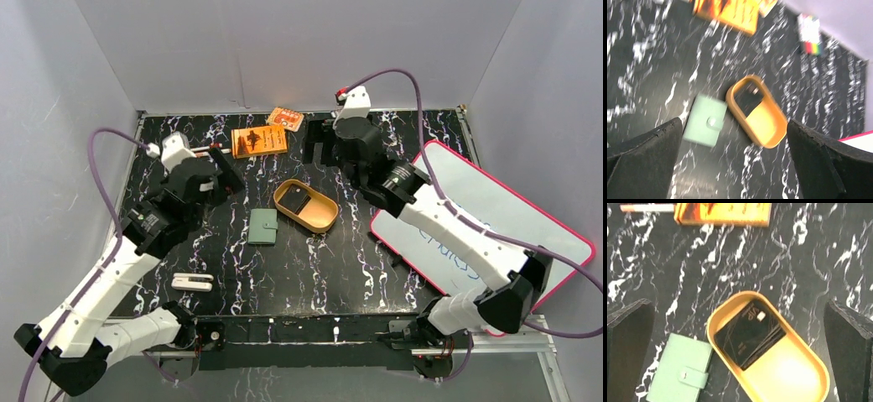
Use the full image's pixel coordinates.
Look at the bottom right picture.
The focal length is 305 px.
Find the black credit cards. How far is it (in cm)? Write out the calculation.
Location: (749, 333)
Endpoints: (725, 355), (772, 315)
Size in pixels = √((772 - 725)² + (355 - 315)²) = 62 px
True size ≈ 8.9 cm
Distance = focal length · true size / size in pixels = 305 · 8.9 / 62 = 43.8 cm
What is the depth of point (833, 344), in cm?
13.1
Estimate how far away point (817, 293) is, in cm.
47.7
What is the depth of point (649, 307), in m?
0.143
